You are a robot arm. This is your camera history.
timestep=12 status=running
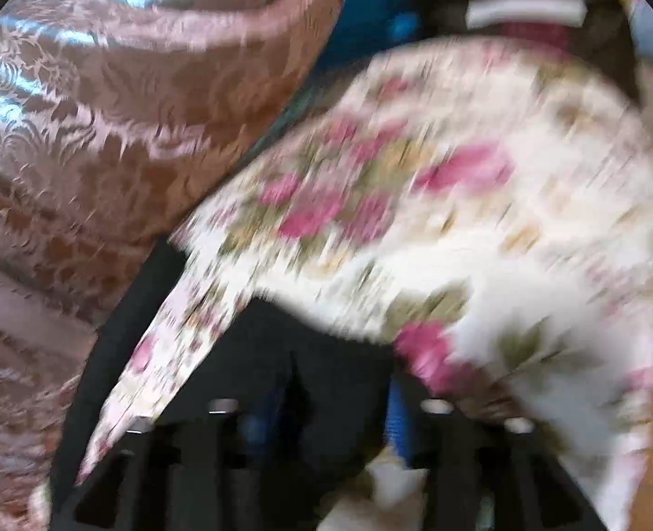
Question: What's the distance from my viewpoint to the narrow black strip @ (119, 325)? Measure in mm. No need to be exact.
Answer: 324

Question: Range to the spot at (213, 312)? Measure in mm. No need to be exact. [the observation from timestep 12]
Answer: 241

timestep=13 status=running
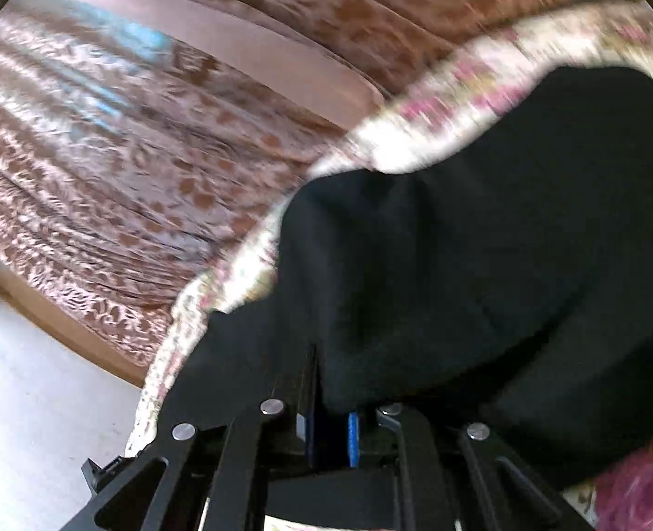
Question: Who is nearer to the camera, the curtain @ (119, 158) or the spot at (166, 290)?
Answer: curtain @ (119, 158)

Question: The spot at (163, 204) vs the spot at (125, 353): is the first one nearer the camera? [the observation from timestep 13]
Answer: Yep

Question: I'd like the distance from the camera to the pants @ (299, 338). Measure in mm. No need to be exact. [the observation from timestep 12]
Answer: 151

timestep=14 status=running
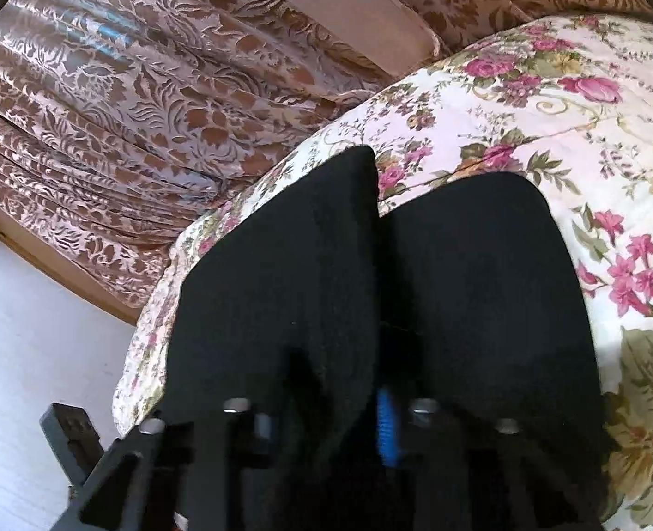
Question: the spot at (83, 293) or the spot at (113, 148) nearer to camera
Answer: spot at (113, 148)

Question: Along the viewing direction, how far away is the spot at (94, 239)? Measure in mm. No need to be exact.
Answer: 712

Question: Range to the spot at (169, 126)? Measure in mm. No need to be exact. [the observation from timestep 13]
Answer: 452

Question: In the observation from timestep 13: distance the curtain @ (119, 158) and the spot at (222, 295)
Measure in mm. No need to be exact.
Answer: 390

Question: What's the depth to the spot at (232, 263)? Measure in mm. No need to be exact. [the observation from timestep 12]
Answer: 268

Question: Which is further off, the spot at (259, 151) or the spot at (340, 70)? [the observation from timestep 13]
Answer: spot at (259, 151)

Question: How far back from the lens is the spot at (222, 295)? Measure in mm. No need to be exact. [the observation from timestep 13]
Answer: 534

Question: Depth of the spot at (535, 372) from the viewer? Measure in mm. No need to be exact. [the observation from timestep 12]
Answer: 78

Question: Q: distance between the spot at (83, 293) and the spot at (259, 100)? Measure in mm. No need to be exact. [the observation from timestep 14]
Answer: 1729

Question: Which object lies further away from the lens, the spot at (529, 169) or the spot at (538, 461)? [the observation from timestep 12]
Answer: spot at (529, 169)

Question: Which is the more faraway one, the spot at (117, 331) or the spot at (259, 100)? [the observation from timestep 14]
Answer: spot at (117, 331)

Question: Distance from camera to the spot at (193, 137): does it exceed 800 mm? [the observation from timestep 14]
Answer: Nope

